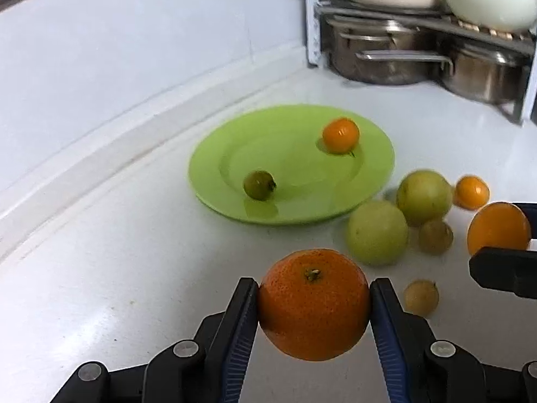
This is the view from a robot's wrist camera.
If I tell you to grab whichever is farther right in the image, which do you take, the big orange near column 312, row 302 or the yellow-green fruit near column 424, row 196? the yellow-green fruit
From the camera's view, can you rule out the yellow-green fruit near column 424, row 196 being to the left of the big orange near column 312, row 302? yes
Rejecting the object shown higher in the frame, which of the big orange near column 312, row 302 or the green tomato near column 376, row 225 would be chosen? the big orange
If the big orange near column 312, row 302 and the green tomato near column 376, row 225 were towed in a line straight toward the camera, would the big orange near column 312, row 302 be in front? yes
